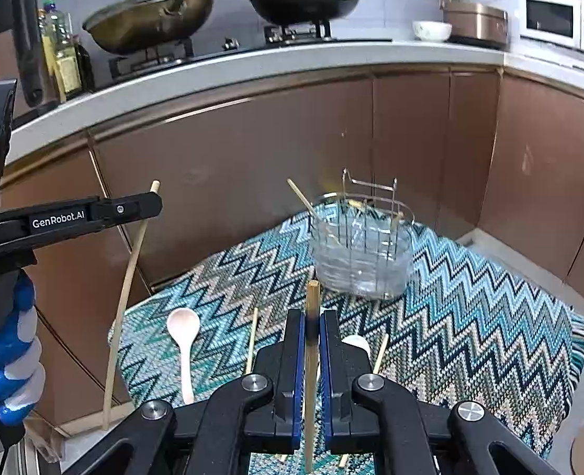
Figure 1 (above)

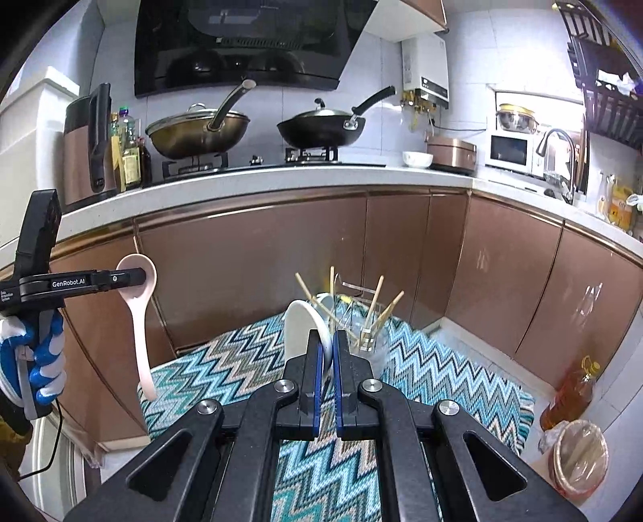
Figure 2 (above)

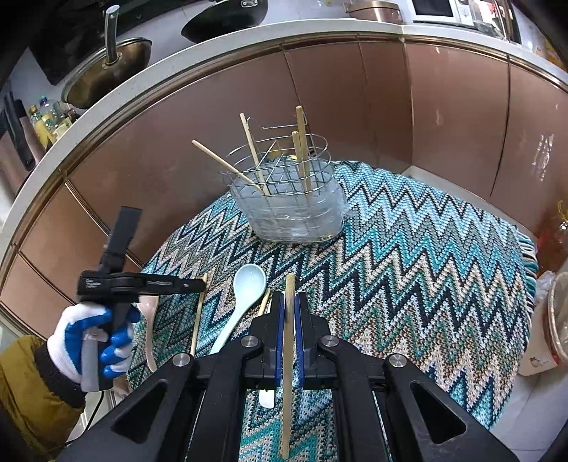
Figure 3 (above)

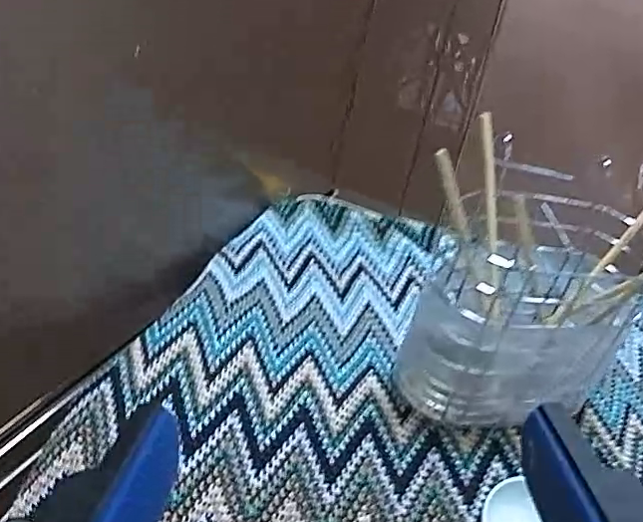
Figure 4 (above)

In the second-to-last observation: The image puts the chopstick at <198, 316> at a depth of 11.1 inches.
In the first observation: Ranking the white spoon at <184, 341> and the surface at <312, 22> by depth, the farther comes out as the surface at <312, 22>.
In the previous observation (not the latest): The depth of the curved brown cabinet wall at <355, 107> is 23.1 inches.
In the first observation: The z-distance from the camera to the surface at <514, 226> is 40.2 inches.
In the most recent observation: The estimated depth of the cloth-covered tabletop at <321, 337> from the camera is 17.0 inches.
